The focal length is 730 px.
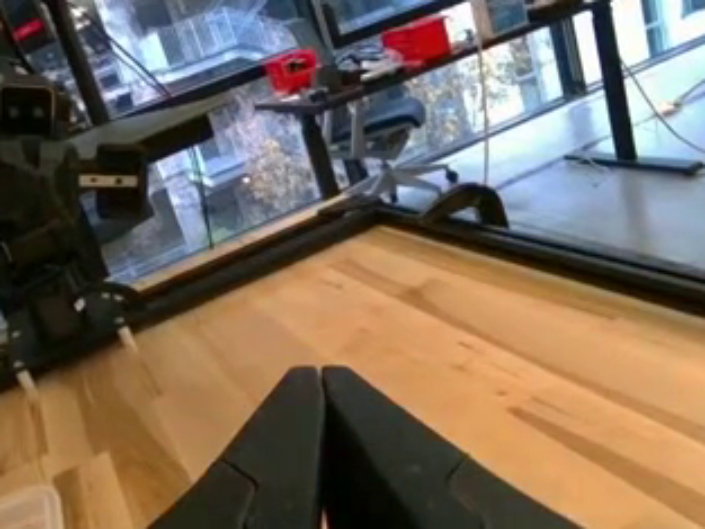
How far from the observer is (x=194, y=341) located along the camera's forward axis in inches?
26.93

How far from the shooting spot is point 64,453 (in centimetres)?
54.4

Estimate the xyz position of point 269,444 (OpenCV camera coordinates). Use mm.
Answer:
(-9, 19, 78)

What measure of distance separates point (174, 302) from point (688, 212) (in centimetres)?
244.3

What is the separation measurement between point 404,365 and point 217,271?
35.2cm

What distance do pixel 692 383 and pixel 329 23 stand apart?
3536 mm

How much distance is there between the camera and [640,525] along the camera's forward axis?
33.9cm

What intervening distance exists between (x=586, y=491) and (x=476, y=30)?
96.40 inches

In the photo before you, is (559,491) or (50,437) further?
(50,437)

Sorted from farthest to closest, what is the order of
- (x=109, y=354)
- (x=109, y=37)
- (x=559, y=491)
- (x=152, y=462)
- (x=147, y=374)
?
(x=109, y=37) > (x=109, y=354) > (x=147, y=374) > (x=152, y=462) > (x=559, y=491)

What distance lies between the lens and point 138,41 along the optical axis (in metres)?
3.459

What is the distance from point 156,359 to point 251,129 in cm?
306.8

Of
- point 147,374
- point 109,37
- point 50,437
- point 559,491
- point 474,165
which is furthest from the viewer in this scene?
point 474,165

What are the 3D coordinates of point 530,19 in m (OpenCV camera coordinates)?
(0.609, -0.858, 2.674)

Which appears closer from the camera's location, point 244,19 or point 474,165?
point 244,19

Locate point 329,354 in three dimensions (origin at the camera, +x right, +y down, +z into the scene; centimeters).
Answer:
(-2.0, 7.1, 57.9)

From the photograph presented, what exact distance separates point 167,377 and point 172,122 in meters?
0.780

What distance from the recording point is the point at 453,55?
8.473 feet

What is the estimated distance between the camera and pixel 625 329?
49.6 centimetres

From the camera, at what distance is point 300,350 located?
0.600 meters

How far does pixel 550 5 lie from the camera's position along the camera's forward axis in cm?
270.9

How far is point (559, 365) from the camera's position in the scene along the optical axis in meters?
0.477

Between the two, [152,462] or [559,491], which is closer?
[559,491]
